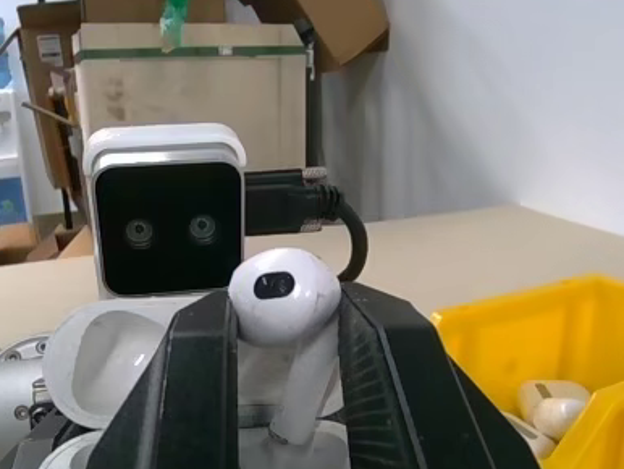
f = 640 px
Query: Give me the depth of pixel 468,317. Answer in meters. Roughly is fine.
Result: Approximately 0.38 meters.
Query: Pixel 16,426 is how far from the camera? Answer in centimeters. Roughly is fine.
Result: About 21 centimeters from the camera.
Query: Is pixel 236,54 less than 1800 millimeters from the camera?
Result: Yep.
